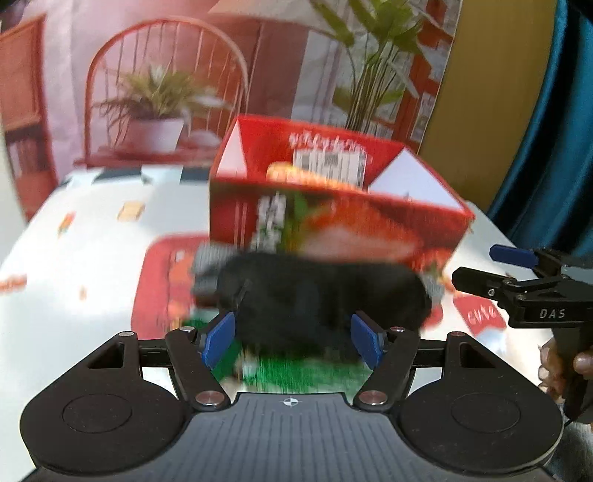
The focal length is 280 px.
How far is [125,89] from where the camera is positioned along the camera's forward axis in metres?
0.478

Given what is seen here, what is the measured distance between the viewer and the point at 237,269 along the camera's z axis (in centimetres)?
24.4

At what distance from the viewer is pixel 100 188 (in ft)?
1.369

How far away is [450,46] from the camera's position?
0.514 m

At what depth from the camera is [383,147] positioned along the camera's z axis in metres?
0.454

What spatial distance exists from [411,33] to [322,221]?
0.623m

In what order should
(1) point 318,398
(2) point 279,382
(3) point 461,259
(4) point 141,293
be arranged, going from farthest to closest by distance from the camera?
(3) point 461,259, (4) point 141,293, (2) point 279,382, (1) point 318,398

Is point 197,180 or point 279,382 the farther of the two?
point 197,180

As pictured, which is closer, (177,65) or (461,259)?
(461,259)

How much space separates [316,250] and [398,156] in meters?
0.288

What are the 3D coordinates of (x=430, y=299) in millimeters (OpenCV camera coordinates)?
(158, 57, 289)

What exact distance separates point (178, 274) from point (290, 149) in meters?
0.275

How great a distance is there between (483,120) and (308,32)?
0.530 meters

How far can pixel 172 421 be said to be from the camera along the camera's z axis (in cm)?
4.8

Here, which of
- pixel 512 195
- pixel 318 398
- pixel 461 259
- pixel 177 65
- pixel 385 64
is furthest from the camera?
pixel 512 195

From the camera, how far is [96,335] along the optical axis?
8.76 inches

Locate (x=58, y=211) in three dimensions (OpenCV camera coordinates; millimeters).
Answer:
(-402, -66, 346)

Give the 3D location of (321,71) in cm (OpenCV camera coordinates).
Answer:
(6.8, -42.1, 55.5)

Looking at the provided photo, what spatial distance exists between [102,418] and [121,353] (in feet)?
0.134

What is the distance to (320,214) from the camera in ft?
0.892

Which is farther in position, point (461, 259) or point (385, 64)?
point (385, 64)

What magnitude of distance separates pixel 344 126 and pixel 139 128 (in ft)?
1.701

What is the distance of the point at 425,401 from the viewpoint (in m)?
0.054
